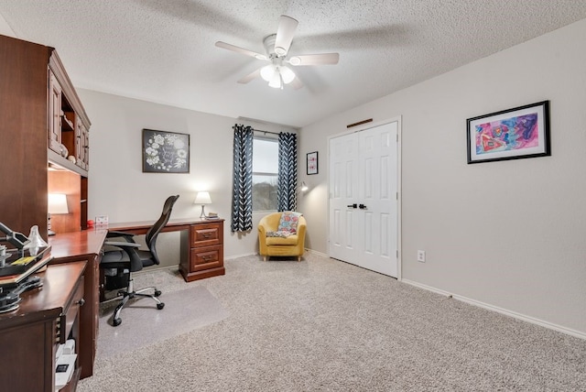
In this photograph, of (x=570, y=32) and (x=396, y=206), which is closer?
(x=570, y=32)

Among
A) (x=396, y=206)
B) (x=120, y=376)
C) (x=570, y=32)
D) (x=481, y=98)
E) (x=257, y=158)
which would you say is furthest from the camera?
(x=257, y=158)

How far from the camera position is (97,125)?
129 inches

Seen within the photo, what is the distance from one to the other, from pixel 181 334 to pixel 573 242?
3224 millimetres

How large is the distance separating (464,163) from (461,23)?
4.30 ft

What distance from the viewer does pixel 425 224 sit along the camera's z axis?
3.01 metres

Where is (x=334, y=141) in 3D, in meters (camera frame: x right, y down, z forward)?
(0.71, -0.93, 4.28)

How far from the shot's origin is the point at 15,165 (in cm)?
135

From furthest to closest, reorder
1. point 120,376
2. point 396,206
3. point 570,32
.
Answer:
point 396,206
point 570,32
point 120,376

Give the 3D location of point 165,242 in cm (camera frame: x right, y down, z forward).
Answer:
(-191, 69, 375)

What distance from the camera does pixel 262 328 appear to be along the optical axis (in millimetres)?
2113

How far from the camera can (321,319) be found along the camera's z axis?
7.44 ft

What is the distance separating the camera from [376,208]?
358cm

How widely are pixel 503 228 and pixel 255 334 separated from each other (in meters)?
2.45

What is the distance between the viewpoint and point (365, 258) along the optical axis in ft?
12.2

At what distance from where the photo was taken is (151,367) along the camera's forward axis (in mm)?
1648

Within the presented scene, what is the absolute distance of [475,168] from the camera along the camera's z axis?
2.56m

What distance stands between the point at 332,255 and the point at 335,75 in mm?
2805

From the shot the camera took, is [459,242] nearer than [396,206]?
Yes

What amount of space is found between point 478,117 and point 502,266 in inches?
57.7

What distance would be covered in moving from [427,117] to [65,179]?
4093mm

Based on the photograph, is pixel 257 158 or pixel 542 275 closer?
pixel 542 275

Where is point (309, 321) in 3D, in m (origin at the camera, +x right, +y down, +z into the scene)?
(0.14, 1.11, 2.22)
